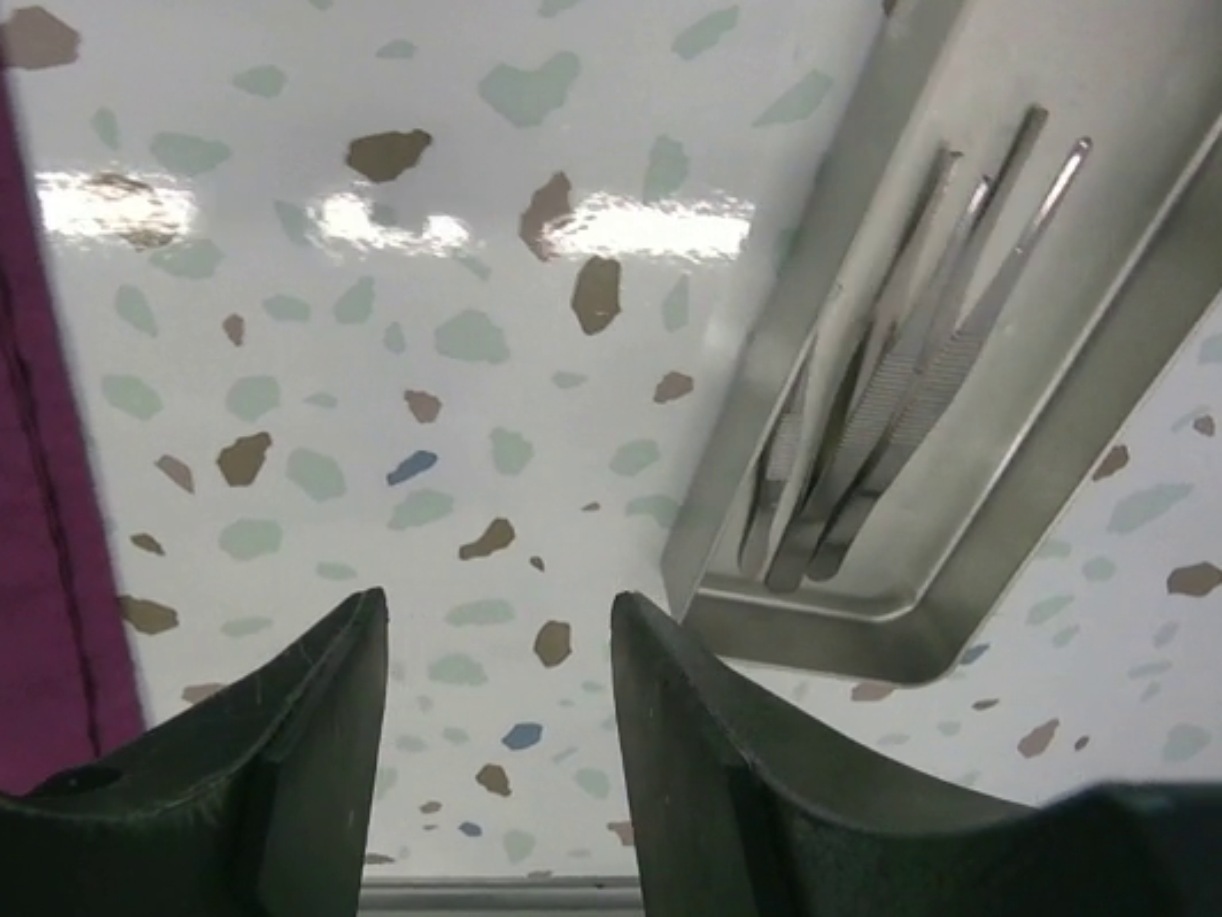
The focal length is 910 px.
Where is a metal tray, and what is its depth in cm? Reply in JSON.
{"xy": [1096, 28], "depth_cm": 19.4}
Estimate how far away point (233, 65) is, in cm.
19.2
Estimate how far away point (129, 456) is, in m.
0.247
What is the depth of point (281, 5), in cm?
18.5
